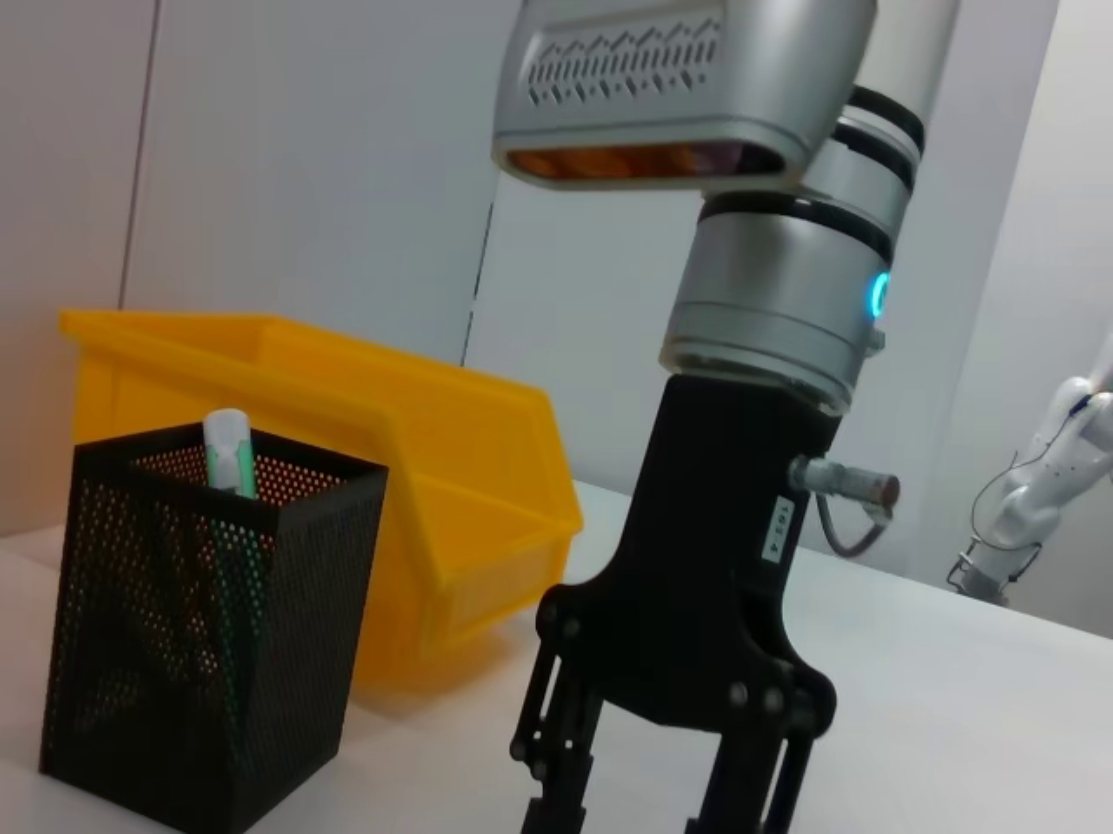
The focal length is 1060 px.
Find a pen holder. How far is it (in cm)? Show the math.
Position in the image: (211, 607)
Edges: (58, 603), (353, 654)
Apparent size = √((353 - 58)² + (654 - 603)²) = 299 px
Actual size ≈ 9.4 cm
Distance = focal length × actual size / apparent size = 1060 × 9.4 / 299 = 33.3 cm
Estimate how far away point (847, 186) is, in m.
0.256
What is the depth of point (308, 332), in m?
0.581
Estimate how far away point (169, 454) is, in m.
0.356
